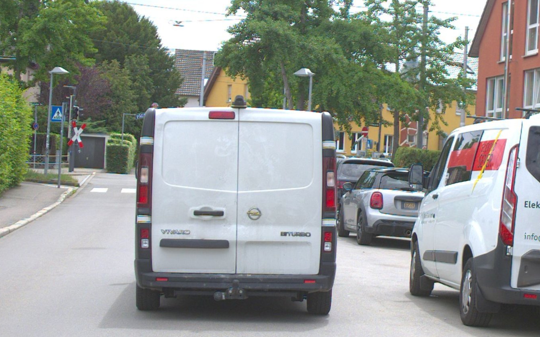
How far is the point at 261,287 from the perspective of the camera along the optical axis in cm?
1187

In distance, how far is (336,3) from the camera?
54992 mm

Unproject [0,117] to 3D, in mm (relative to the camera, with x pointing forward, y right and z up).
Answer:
(34414, -6714, 1266)

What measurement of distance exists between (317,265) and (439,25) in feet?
167

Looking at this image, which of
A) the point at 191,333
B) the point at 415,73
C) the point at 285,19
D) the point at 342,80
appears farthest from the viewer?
the point at 415,73

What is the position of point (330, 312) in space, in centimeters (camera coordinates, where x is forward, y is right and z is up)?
(1265, 56, -132)

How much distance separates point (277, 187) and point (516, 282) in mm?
2249

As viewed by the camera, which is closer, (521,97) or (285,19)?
(285,19)

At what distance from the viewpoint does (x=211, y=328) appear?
11866 mm

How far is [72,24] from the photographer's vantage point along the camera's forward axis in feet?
167

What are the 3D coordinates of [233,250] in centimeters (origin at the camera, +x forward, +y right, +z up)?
(1189, -32, -70)

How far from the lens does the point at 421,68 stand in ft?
207

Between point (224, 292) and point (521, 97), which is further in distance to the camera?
point (521, 97)

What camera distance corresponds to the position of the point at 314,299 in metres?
12.6

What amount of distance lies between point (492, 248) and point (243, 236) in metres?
2.30

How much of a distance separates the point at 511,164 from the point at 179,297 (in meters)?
3.25

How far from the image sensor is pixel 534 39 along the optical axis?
154ft

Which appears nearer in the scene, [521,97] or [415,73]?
[521,97]

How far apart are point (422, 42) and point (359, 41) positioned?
1053 cm

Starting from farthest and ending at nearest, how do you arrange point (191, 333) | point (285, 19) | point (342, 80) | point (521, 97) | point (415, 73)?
1. point (415, 73)
2. point (342, 80)
3. point (521, 97)
4. point (285, 19)
5. point (191, 333)

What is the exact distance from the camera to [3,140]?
35107 mm

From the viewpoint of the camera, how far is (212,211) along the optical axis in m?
12.0

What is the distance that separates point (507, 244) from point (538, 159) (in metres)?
0.79
